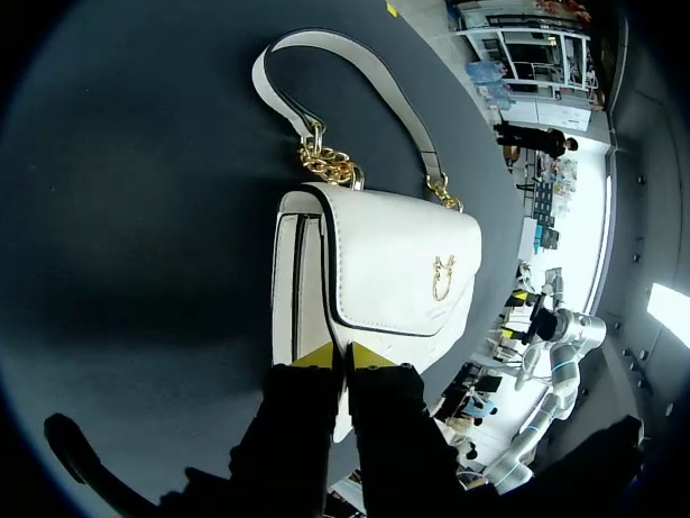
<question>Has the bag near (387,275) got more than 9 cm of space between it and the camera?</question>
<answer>Yep.</answer>
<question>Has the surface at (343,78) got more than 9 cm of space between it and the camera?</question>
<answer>Yep.</answer>
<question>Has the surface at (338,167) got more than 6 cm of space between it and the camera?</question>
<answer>Yep.</answer>
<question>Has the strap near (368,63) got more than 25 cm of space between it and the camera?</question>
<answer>Nope.</answer>
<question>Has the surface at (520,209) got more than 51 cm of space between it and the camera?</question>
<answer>Yep.</answer>
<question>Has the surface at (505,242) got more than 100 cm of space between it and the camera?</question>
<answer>Nope.</answer>
